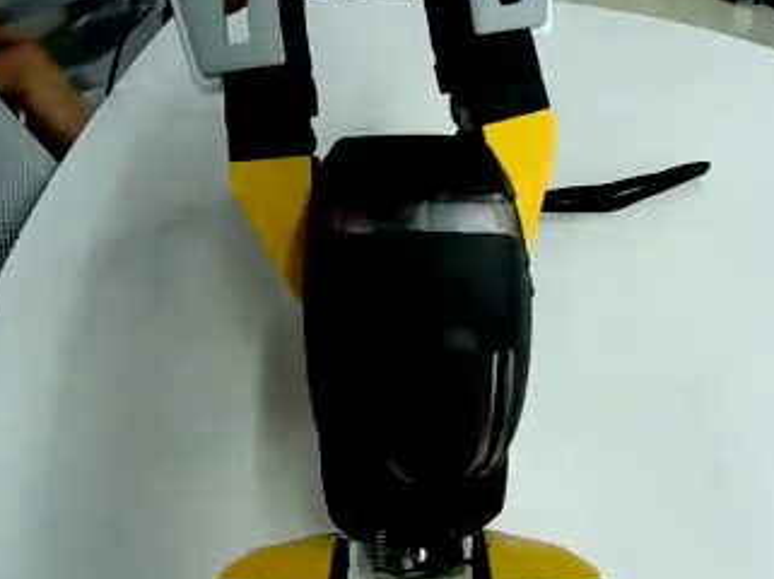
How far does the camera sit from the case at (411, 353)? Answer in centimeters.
Estimated at 9cm.
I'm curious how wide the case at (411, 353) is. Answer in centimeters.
I'd put it at 4cm.
